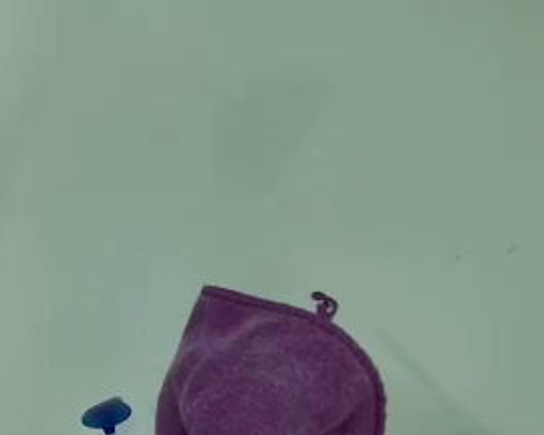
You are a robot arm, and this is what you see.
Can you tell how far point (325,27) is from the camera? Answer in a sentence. Point (325,27) sits 19.1 centimeters from the camera.
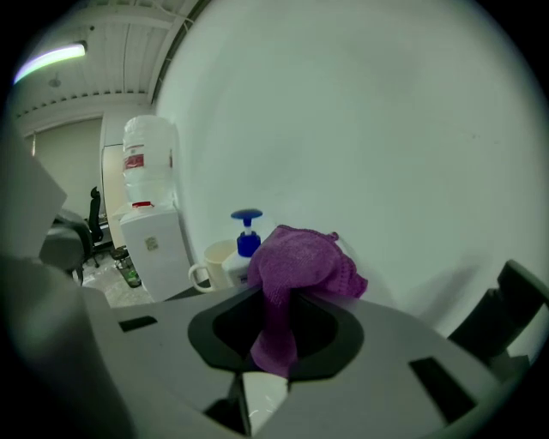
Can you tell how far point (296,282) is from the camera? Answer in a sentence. Point (296,282) sits 8.5 centimeters from the camera.
